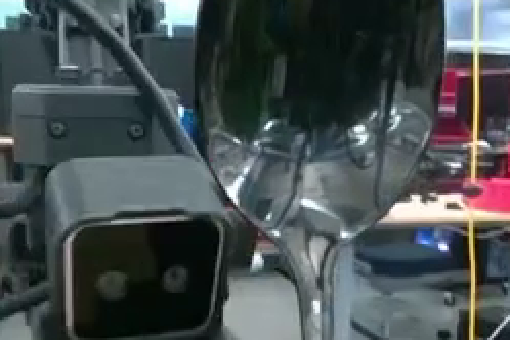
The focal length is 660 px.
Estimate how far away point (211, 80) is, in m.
0.10
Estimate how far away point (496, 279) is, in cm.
351.8
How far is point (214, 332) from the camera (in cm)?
20.2
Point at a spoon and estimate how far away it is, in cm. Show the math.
Position in the image: (320, 41)
Opposite edges: (203, 139), (429, 139)
Apparent span = 429 - 203 = 226 px
Real span ≈ 3.8 cm
Distance from the camera = focal length × real span / apparent span = 660 × 3.8 / 226 = 11.1 cm
